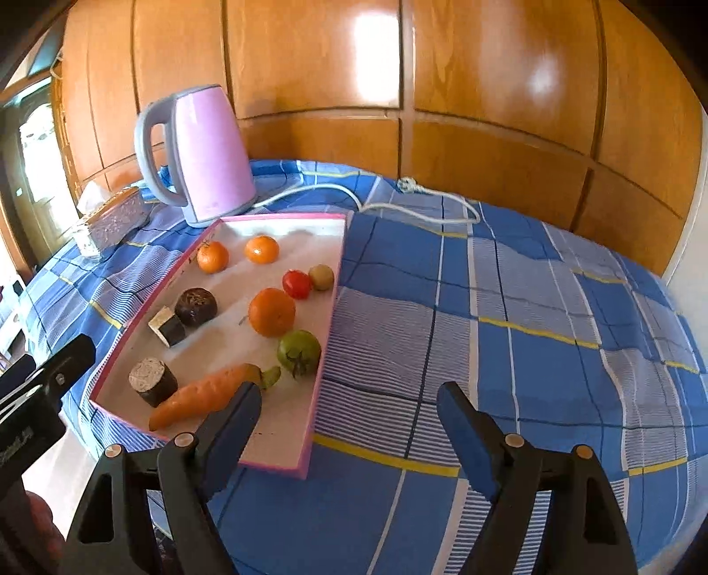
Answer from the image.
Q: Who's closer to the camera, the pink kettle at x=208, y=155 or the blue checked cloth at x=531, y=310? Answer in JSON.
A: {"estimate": "blue checked cloth"}
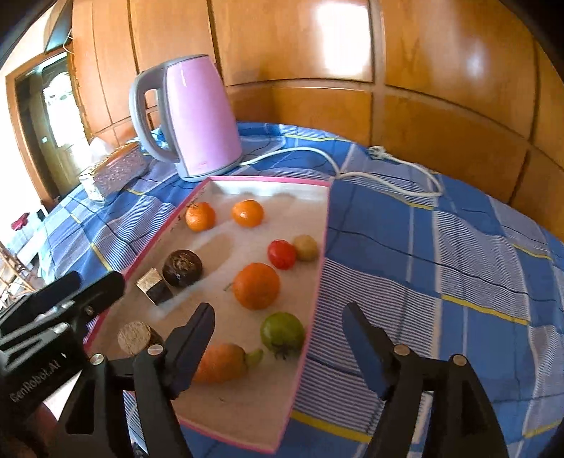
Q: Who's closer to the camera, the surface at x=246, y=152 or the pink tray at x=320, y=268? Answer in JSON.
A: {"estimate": "pink tray at x=320, y=268"}
